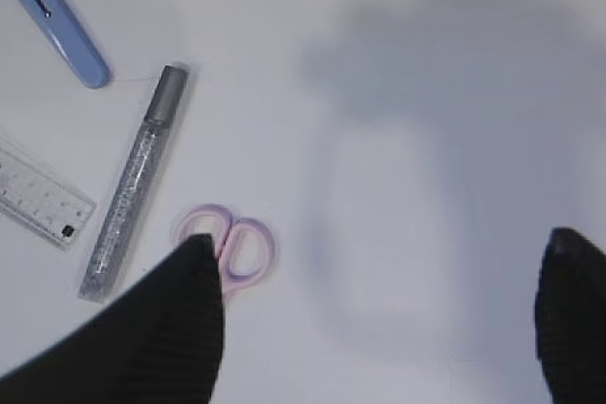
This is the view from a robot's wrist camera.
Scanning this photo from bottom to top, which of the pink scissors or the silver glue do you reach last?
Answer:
the silver glue
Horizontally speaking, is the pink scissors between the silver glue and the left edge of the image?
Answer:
no
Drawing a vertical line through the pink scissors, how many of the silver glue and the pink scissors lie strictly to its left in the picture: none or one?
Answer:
one
